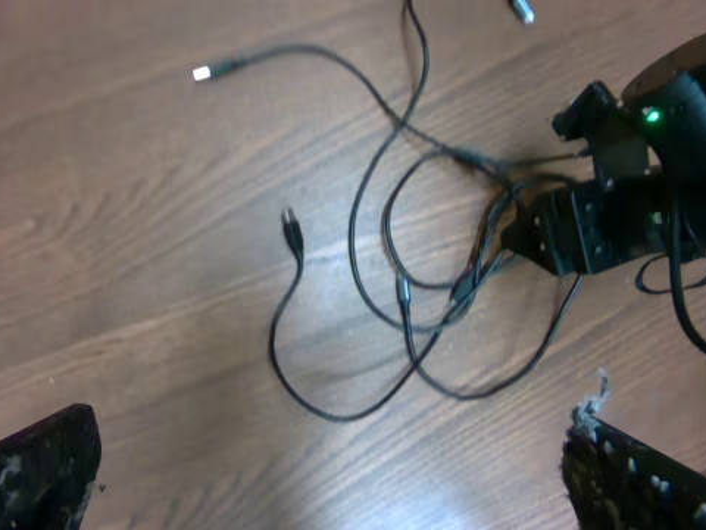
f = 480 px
Let me check the distance from the surface at x=474, y=59 to the surface at x=256, y=100. Reply in plain English.
=> Approximately 22 cm.
What's the straight distance from the surface at x=514, y=27 over to the surface at x=240, y=150? Reply in plain English.
=> Estimated: 31 cm.
In this image, is the surface at x=406, y=153 over 90 cm away from the camera?
=> no
